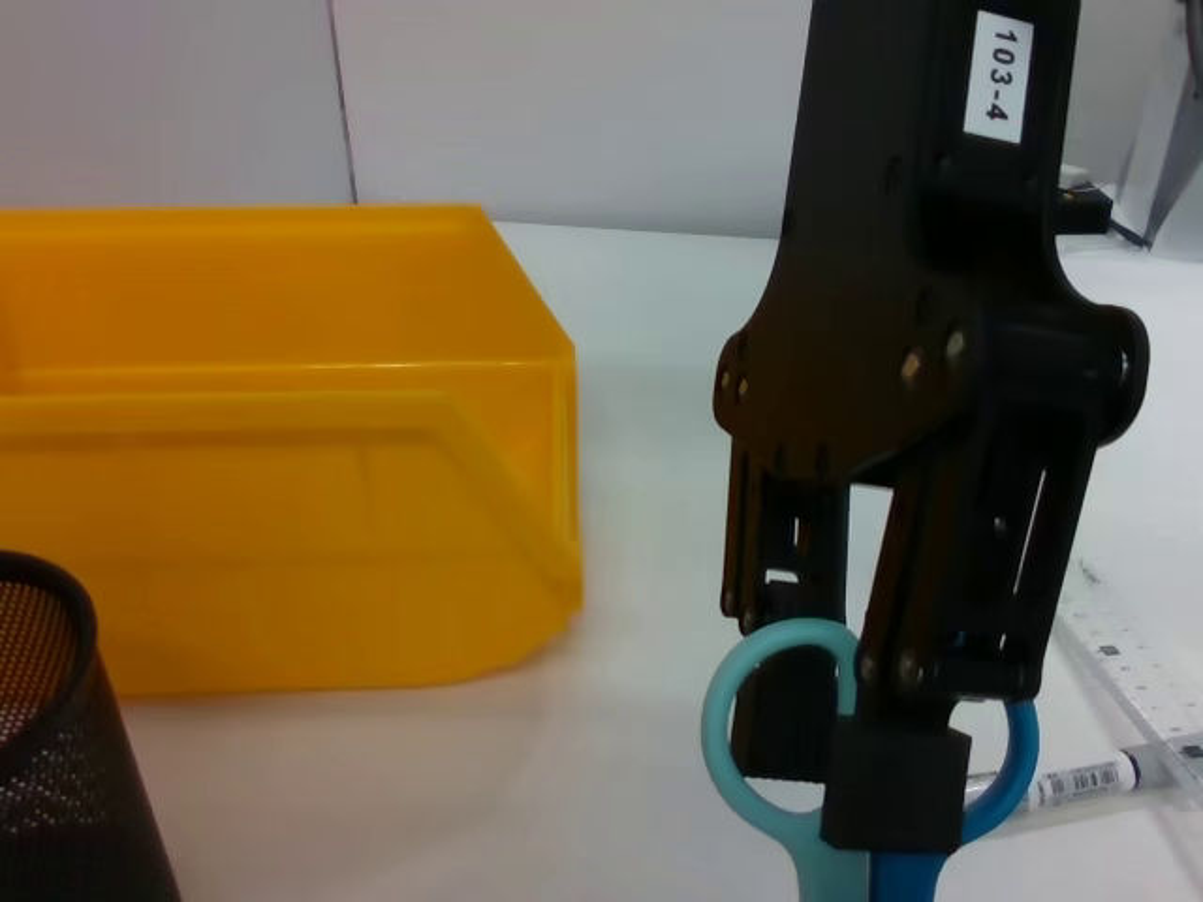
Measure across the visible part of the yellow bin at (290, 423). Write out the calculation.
True span ≈ 16.8 cm
Edges: (284, 210), (292, 687)
Apparent span = sqrt((292 - 284)^2 + (687 - 210)^2) = 477 px
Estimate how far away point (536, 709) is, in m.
0.371
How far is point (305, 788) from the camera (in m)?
0.345
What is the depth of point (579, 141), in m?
0.706
